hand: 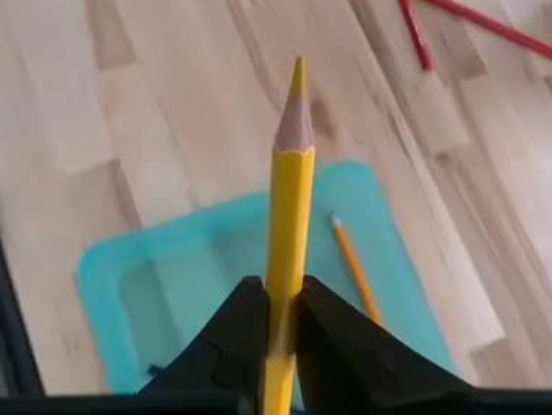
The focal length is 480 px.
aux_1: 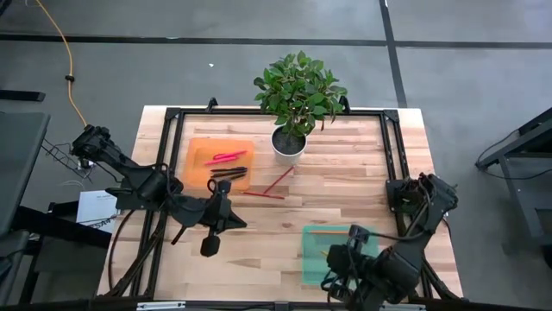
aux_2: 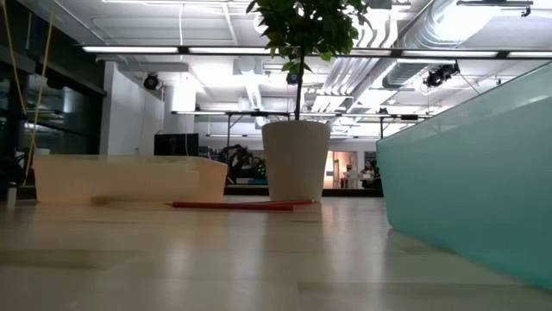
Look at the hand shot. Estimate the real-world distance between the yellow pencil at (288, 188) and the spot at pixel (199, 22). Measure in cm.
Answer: 33.9 cm
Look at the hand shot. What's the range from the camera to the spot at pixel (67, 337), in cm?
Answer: 31.2 cm
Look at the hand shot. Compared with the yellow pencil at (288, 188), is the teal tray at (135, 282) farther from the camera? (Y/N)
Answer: Y
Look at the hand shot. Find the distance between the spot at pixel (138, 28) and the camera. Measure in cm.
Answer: 37.5 cm
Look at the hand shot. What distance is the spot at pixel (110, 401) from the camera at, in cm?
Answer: 3.4 cm
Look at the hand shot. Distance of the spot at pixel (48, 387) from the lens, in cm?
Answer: 30.3 cm
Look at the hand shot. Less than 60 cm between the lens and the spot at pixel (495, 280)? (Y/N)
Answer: Y
